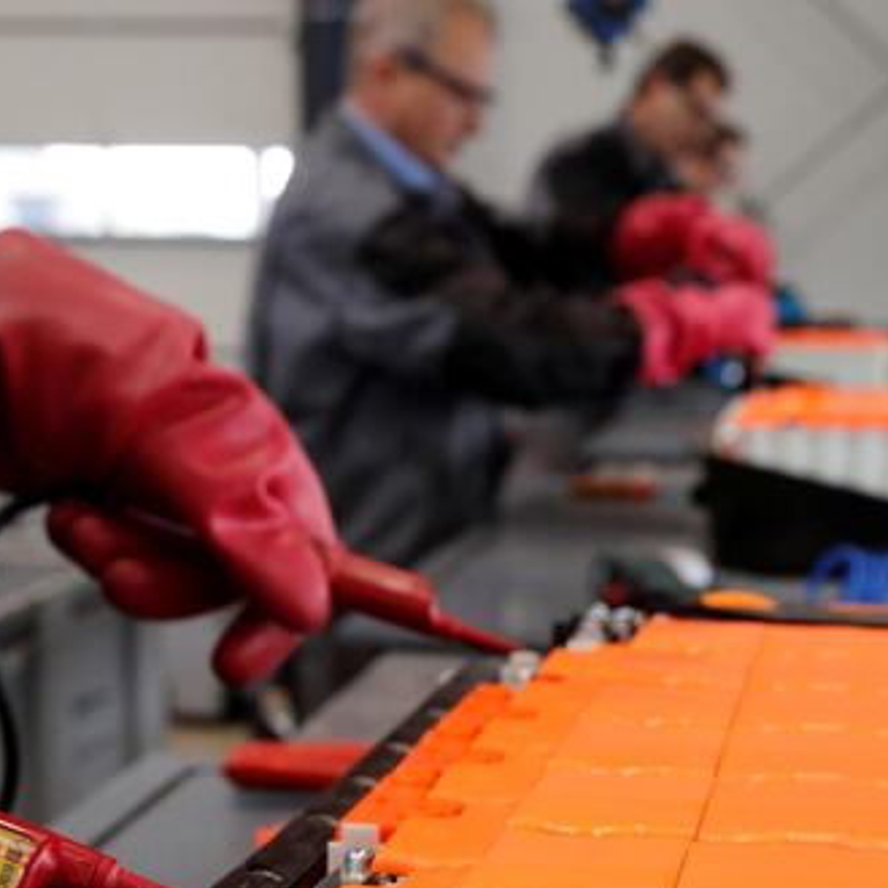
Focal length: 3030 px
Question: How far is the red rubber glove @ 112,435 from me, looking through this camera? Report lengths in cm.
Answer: Approx. 139.8 centimetres

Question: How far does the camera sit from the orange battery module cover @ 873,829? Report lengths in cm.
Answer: Approx. 105.0 centimetres

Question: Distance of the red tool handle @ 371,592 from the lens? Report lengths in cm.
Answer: Approx. 143.0 centimetres

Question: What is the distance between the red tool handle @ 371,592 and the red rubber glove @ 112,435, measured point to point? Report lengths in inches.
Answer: Approx. 5.6 inches

